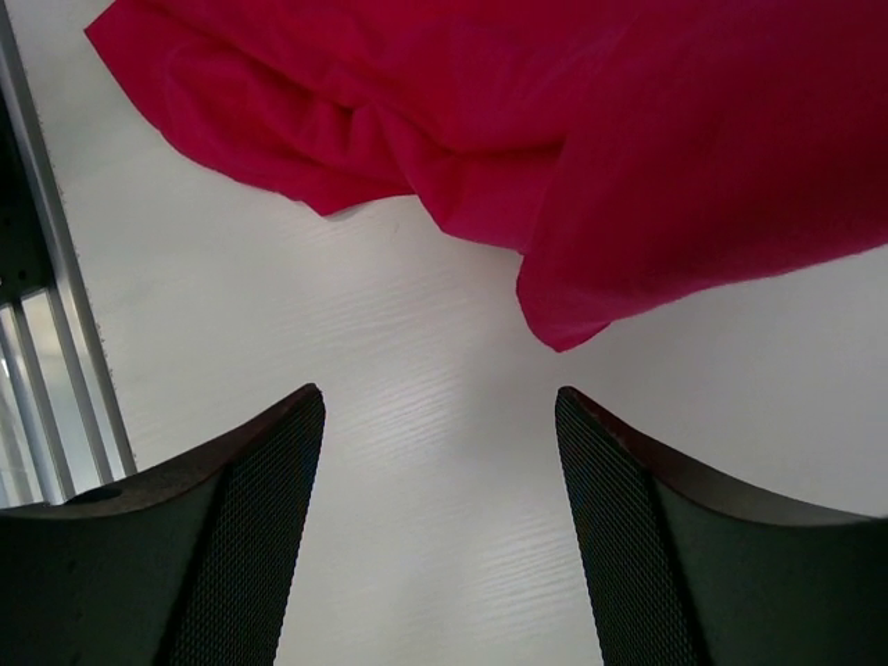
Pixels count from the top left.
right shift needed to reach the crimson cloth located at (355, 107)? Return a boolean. false
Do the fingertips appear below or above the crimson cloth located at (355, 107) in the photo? below
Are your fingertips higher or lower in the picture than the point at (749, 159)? lower
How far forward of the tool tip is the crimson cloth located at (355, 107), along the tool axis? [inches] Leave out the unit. 9
